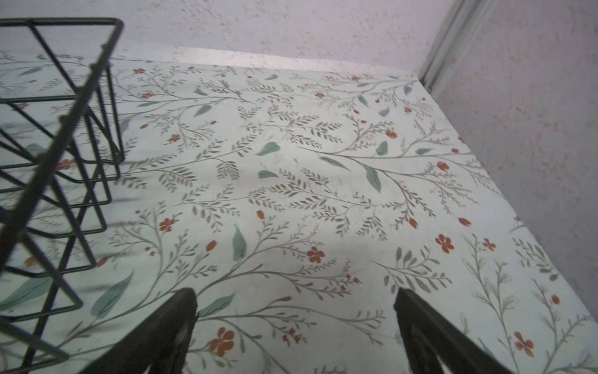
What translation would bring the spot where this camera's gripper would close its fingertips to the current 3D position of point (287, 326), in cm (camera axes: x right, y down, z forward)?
(-0.6, 4.9, 6.0)

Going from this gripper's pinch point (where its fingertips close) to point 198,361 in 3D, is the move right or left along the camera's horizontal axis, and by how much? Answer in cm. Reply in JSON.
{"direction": "left", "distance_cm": 6.5}

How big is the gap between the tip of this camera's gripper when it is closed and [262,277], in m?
0.086

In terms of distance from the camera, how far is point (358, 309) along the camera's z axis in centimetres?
16.4

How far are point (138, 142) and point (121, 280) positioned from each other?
0.155 m

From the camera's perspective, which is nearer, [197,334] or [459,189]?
[197,334]

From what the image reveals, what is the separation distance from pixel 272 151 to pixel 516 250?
0.270 meters

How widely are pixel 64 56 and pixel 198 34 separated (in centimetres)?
22.2

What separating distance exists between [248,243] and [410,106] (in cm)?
32.6

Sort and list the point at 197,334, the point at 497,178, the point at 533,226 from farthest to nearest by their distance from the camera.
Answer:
the point at 497,178 → the point at 533,226 → the point at 197,334

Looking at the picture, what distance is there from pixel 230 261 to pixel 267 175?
0.307 ft

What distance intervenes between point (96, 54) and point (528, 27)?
677 millimetres

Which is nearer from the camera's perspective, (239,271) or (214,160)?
(239,271)

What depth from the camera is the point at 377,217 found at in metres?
0.215

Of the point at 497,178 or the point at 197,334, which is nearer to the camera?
the point at 197,334

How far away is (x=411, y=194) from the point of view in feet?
0.773

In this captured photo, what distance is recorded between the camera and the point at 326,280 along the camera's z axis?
175mm

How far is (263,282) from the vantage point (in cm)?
17.0

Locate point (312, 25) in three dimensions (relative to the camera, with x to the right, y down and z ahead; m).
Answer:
(0.027, -0.265, 0.379)

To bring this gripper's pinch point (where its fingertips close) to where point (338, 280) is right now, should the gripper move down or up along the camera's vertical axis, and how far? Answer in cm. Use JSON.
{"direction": "down", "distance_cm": 2.8}

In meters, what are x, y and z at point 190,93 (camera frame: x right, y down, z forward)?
(-0.162, -0.125, 0.317)

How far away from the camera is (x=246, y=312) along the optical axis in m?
0.157

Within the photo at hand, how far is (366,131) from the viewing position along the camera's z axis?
11.65 inches

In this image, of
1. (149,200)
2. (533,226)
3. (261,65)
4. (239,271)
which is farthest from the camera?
(261,65)

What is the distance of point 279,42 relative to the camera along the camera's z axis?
1.302 ft

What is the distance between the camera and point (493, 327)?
0.163m

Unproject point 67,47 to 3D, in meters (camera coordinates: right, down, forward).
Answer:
(-0.419, -0.228, 0.379)
